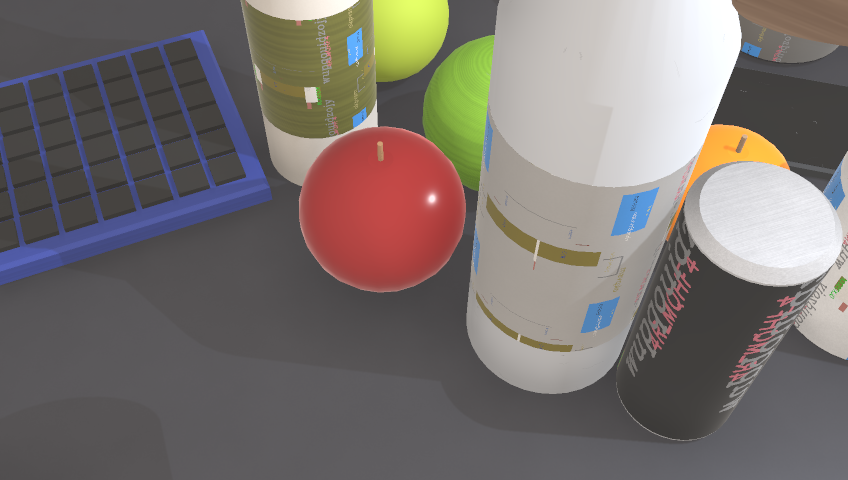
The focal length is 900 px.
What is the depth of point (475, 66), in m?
0.429
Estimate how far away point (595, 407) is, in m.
0.406
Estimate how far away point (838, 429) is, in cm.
40.2
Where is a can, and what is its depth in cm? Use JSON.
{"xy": [725, 295], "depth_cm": 30.3}
